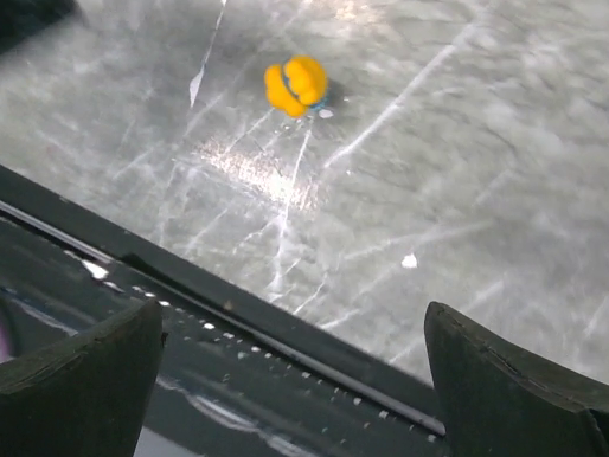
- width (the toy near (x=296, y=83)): 33 mm
